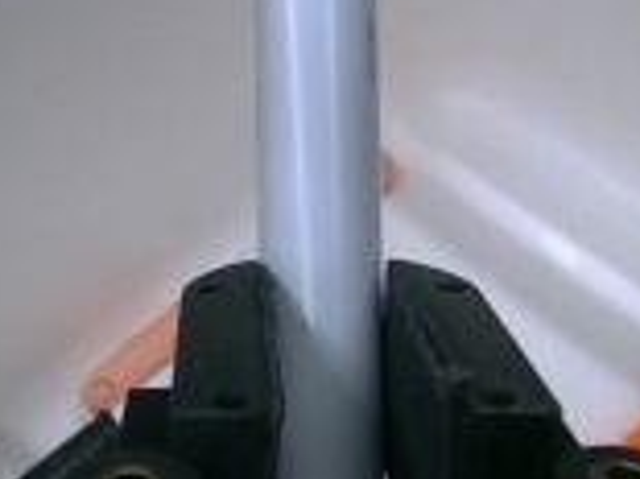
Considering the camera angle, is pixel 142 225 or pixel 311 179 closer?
pixel 311 179

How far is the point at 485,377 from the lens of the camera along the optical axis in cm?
7.6

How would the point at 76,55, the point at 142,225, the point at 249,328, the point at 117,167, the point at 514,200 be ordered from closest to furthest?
1. the point at 249,328
2. the point at 76,55
3. the point at 117,167
4. the point at 142,225
5. the point at 514,200

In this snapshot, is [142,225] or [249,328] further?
[142,225]

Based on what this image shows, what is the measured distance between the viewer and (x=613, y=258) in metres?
0.290

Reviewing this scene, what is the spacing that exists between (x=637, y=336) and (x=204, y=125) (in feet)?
0.479

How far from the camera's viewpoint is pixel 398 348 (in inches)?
3.51

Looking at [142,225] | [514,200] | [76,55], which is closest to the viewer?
[76,55]

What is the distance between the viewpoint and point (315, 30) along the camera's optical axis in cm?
9.7

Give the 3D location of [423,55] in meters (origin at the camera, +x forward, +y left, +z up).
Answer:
(0.308, -0.034, 0.062)

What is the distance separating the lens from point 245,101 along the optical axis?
0.926ft

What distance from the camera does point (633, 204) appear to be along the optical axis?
0.291 metres

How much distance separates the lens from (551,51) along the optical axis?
0.286m

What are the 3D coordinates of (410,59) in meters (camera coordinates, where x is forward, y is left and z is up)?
(0.309, -0.030, 0.060)

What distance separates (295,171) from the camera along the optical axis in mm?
95

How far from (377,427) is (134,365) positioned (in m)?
0.203

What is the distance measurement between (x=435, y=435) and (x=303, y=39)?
4.5 cm

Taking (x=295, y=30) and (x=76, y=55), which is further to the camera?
(x=76, y=55)

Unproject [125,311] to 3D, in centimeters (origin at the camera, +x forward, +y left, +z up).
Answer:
(29.1, 6.4, -2.4)

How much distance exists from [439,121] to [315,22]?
0.227m

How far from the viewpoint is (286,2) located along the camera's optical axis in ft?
0.321

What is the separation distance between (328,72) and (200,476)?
46 mm

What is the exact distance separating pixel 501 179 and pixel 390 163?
38 mm
